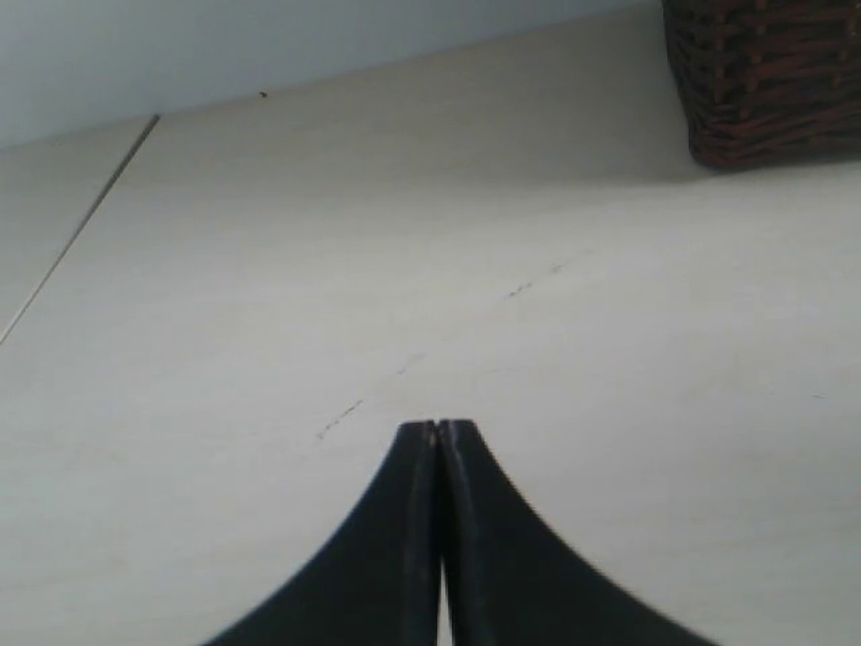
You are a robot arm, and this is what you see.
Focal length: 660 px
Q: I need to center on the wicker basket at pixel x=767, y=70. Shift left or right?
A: right
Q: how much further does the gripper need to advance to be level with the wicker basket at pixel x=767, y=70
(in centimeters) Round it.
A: 27
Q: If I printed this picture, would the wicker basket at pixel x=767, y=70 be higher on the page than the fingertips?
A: yes
